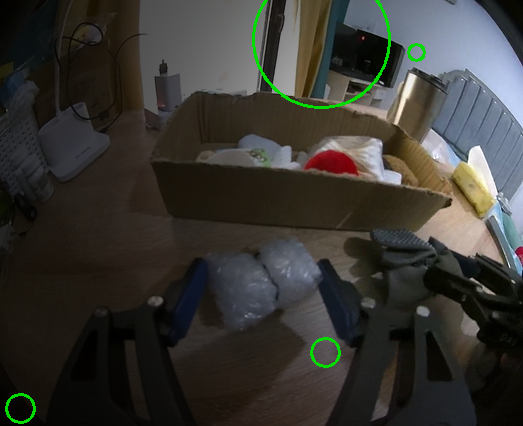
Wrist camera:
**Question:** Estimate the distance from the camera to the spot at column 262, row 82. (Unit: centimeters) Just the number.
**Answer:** 104.8

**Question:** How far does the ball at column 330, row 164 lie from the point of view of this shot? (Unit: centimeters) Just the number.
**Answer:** 14.0

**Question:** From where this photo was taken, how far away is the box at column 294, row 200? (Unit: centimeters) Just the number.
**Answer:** 13.2

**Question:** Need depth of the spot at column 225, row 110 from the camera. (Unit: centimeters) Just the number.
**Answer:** 19.6

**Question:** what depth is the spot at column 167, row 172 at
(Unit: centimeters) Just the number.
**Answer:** 11.2

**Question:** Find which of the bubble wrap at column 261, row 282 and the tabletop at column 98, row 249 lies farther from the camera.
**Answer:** tabletop

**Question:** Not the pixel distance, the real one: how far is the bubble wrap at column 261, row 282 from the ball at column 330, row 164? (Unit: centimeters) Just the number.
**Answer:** 9.7

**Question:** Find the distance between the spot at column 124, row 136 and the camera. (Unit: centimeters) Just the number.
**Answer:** 24.3

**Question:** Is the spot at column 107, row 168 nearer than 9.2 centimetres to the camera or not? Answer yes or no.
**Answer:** No

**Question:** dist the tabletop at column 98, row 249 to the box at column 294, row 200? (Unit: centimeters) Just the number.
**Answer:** 16.7

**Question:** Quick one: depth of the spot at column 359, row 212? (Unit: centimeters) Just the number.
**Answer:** 14.2

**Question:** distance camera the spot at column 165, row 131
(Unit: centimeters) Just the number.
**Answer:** 13.0

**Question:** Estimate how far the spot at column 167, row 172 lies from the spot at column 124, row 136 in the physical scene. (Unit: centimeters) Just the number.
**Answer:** 22.3

